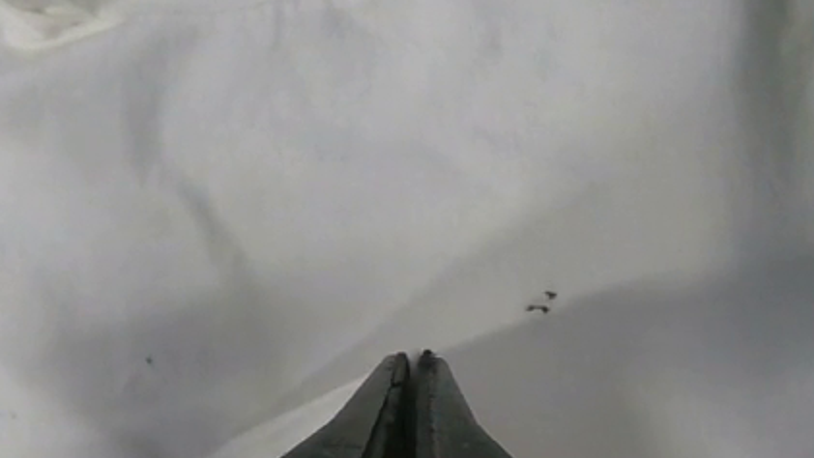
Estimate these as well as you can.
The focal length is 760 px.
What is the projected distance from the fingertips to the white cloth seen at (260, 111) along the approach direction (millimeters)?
107 mm
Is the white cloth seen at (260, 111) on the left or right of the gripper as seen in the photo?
left
